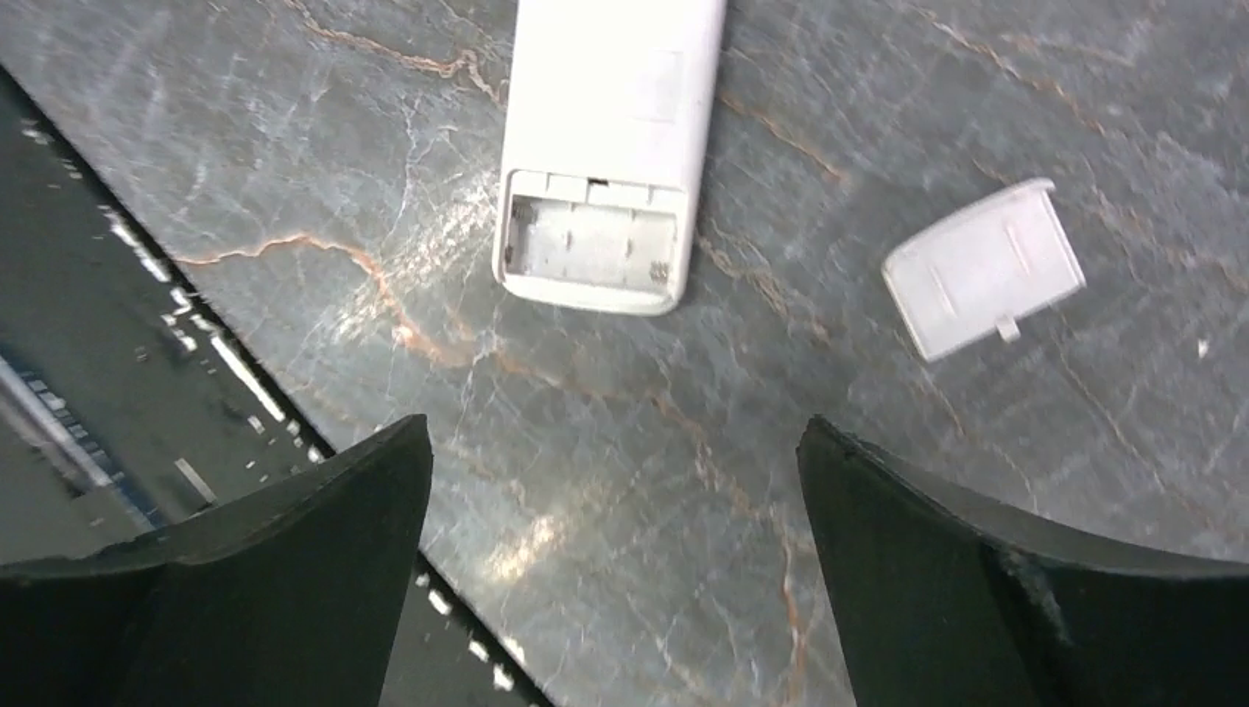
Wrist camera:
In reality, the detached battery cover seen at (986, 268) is 4.9 centimetres wide.
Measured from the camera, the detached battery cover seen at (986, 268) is 17.9 centimetres away.
